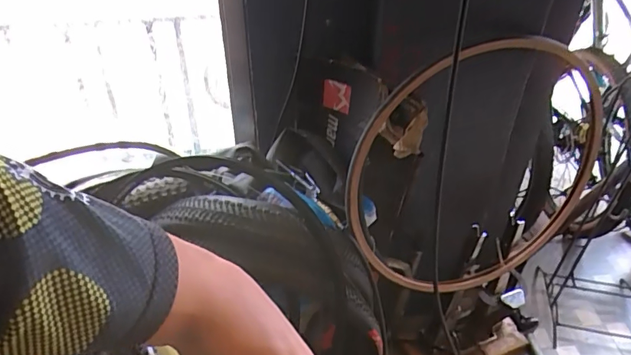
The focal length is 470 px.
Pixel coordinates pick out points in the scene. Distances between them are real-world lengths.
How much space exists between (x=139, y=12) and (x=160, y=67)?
14.1 cm

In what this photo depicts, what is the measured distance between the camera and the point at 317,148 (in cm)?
111.7

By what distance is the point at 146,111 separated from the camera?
1250mm

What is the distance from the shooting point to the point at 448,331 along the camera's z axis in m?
1.31

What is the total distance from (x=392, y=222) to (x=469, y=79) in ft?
1.29

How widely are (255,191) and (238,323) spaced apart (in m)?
0.65

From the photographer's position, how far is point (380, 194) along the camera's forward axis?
3.692 ft

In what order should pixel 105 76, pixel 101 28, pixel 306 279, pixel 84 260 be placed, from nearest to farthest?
1. pixel 84 260
2. pixel 306 279
3. pixel 101 28
4. pixel 105 76

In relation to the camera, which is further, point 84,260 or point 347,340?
point 347,340

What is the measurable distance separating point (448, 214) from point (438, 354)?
40.5cm

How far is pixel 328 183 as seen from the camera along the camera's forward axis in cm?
110.9

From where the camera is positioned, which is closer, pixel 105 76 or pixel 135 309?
pixel 135 309

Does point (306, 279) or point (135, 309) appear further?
point (306, 279)

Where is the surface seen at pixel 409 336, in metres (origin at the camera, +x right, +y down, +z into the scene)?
(0.278, 0.472, 1.430)

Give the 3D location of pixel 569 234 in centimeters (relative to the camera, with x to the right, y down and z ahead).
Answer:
(90.4, 20.2, 171.7)

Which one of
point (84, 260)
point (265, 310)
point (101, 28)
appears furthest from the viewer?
point (101, 28)

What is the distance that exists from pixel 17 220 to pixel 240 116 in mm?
1030

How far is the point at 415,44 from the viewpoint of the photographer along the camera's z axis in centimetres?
113.2

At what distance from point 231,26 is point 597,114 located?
90.6 cm

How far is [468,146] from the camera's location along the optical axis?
1264 millimetres

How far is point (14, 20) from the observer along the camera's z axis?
3.761 feet

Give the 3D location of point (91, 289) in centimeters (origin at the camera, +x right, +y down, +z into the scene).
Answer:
(-12.6, 6.3, 26.5)

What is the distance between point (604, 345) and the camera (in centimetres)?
147.4
